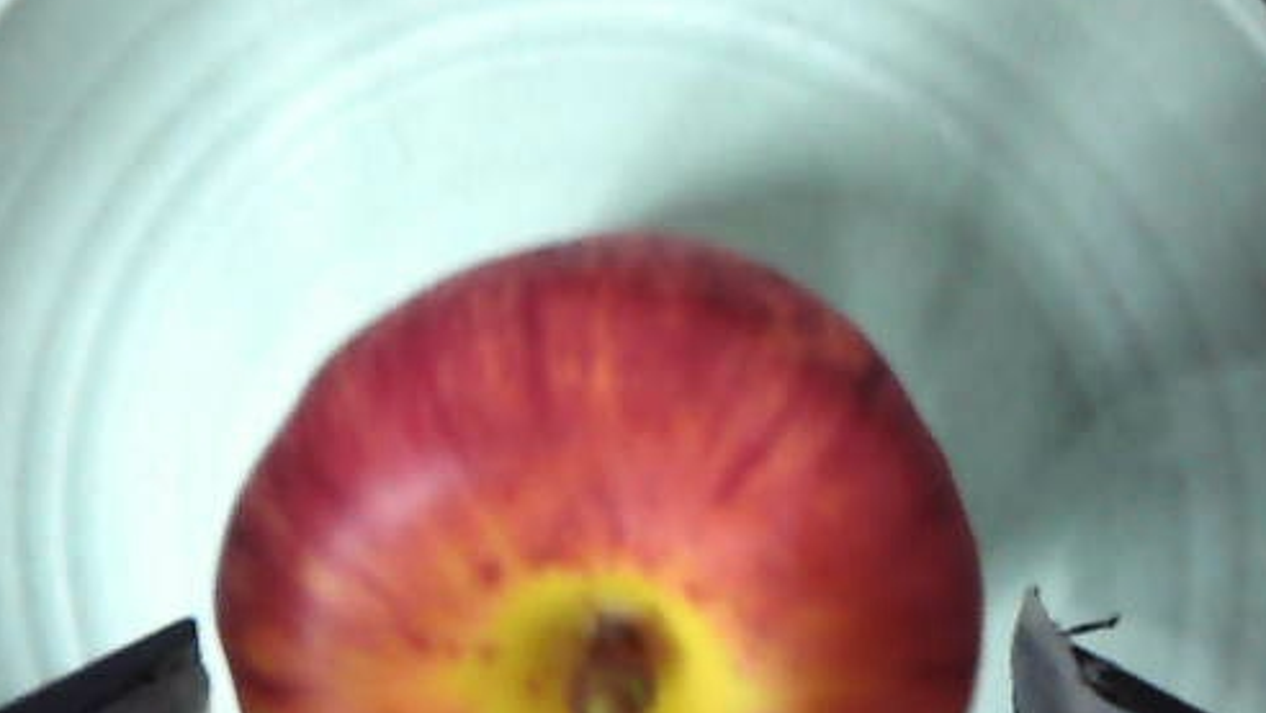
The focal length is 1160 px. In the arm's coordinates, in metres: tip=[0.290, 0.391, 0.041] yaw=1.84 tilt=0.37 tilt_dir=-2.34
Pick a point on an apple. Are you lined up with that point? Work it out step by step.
Apple: at (595, 665)
Spot straight below the gripper: (621, 652)
Error right in the picture ~ 0.006 m, after correcting for the viewing angle (in raw pixels, the point is left of the landing spot)
Error up in the picture ~ 0.009 m
Picture right, in the arm's axes = (cos(yaw), sin(yaw)) = (cos(1.84), sin(1.84)) = (-0.266, 0.964)
Picture up, in the arm's axes = (-sin(yaw), cos(yaw)) = (-0.964, -0.266)
Move = error right * picture right + error up * picture up = 0.006 * (-0.266, 0.964) + 0.009 * (-0.964, -0.266) = (-0.010, 0.003) m
Target = tip + move = (0.290, 0.391) + (-0.010, 0.003) = (0.280, 0.394) m
Length of the move = sqrt((-0.010)**2 + 0.003**2) = 0.010 m
Lined up (within 0.02 m)? 0.010 < 0.02, so yes
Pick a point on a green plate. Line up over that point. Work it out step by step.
Green plate: at (91, 199)
Spot straight below the gripper: (621, 652)
Error right in the picture ~ -0.072 m
Error up in the picture ~ 0.053 m
Picture right, in the arm's axes = (cos(yaw), sin(yaw)) = (cos(1.84), sin(1.84)) = (-0.266, 0.964)
Picture up, in the arm's axes = (-sin(yaw), cos(yaw)) = (-0.964, -0.266)
Move = error right * picture right + error up * picture up = -0.072 * (-0.266, 0.964) + 0.053 * (-0.964, -0.266) = (-0.032, -0.084) m
Target = tip + move = (0.290, 0.391) + (-0.032, -0.084) = (0.258, 0.307) m
Length of the move = sqrt((-0.032)**2 + (-0.084)**2) = 0.090 m
Lined up before moving (within 0.02 m)? 0.090 >= 0.02, so no
